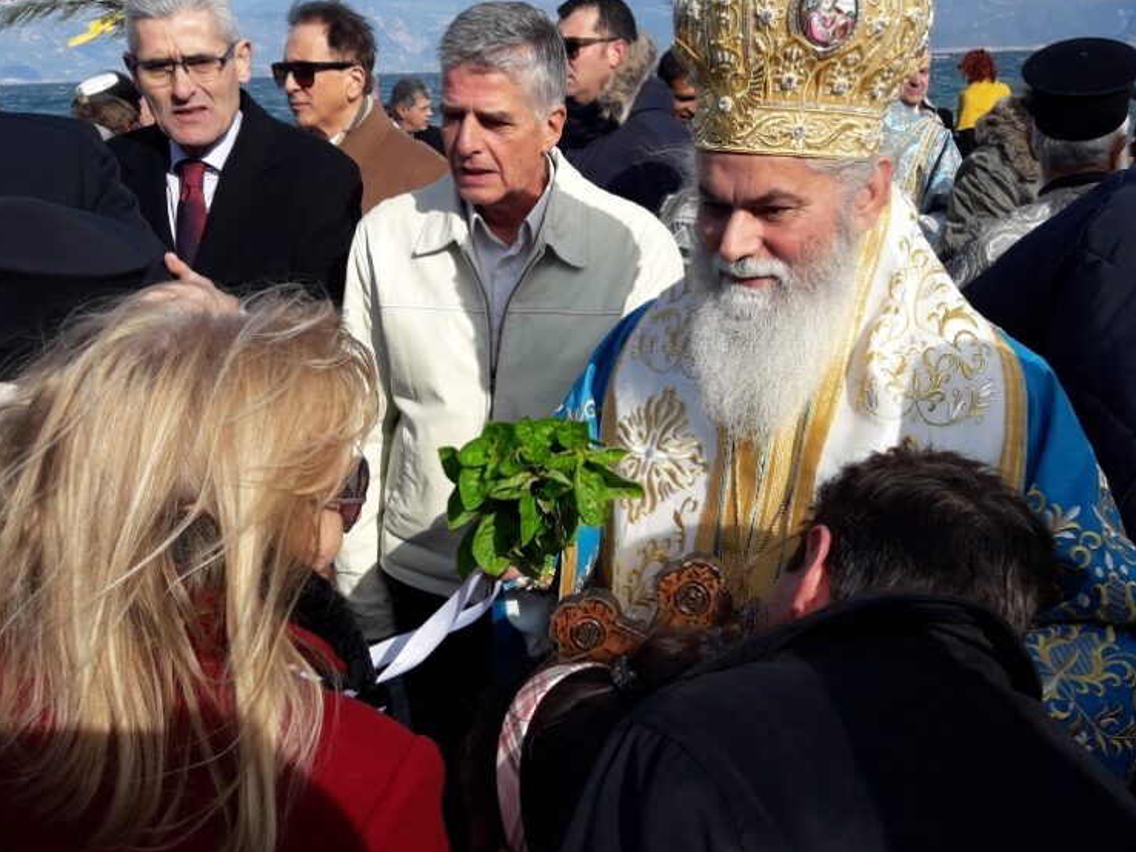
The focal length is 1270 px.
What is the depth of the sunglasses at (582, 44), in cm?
286.0
